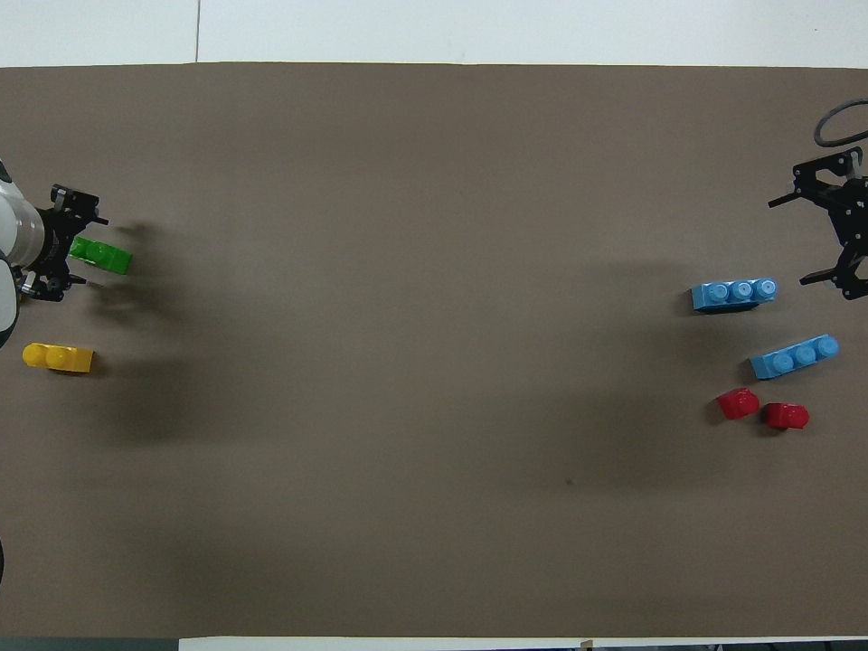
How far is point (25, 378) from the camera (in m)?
0.848
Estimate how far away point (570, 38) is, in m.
0.910
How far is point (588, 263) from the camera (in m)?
0.872
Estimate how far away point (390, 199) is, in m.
0.880
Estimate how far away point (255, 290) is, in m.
0.869
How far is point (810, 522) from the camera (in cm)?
82.6
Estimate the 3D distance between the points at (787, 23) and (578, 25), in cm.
30.8
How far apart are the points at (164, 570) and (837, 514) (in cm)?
89.7
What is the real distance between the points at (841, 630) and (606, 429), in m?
0.398
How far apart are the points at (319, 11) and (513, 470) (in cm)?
72.2
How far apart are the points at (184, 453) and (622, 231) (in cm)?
67.5
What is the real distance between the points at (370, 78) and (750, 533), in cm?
81.8
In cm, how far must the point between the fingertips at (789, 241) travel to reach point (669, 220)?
19.9
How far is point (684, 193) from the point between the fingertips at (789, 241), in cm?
20.9
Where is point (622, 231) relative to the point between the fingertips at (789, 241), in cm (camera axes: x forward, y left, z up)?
17.7, 14.1, 3.8
